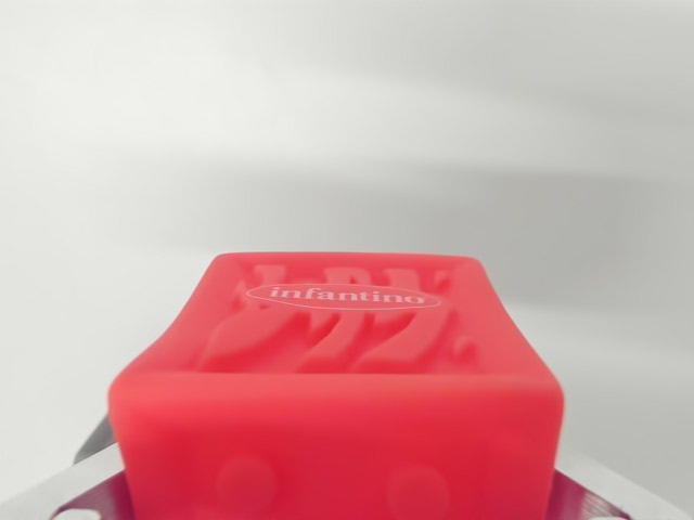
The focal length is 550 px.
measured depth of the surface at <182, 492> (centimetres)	7.4
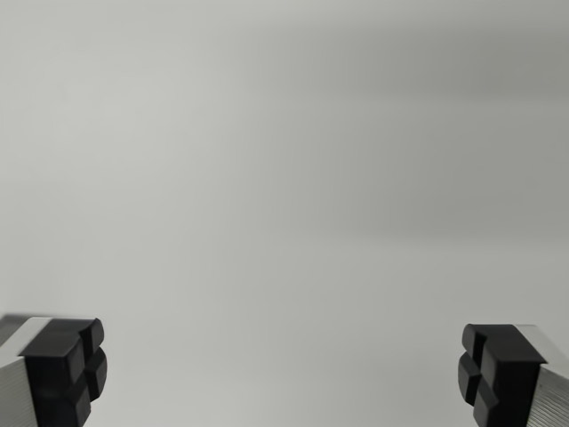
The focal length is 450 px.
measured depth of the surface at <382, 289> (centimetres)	44.7
